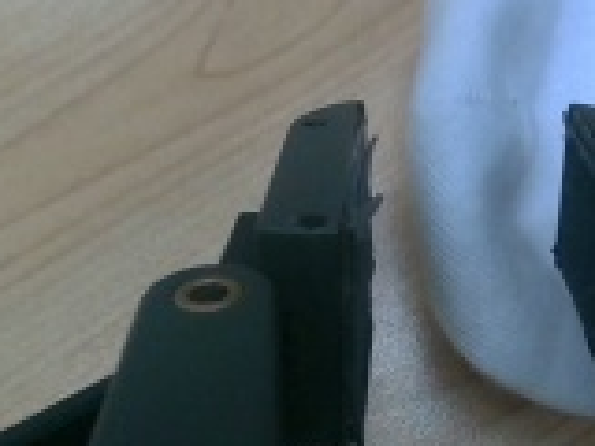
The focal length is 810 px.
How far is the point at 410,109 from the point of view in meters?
0.121

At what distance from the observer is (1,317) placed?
0.391 ft

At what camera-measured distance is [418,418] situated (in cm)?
10.9

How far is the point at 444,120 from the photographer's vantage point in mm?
107

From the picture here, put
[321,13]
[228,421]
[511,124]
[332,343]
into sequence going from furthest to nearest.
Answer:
[321,13]
[511,124]
[332,343]
[228,421]

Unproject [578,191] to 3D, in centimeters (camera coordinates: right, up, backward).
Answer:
(3.4, 0.4, -9.4)

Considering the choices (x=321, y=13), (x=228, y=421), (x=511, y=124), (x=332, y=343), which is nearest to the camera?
(x=228, y=421)

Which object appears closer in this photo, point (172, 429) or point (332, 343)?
point (172, 429)

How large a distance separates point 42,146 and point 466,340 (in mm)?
71

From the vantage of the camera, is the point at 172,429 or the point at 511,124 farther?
the point at 511,124

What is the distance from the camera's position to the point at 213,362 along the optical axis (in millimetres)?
66

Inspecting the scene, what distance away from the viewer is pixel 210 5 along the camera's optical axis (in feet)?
0.453

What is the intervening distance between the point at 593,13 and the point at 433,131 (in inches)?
1.81

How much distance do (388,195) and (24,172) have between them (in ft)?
0.181

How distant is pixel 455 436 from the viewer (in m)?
0.108

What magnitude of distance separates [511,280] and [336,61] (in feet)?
0.168

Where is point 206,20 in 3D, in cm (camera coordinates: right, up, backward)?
(-1.5, 3.4, -13.7)

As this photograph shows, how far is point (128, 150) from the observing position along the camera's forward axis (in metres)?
0.128

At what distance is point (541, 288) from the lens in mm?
101

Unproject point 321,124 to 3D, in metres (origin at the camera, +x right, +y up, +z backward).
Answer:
(0.003, 0.012, -0.099)

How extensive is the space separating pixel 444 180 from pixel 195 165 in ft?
0.136

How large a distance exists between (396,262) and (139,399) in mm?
62

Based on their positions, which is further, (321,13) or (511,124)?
(321,13)
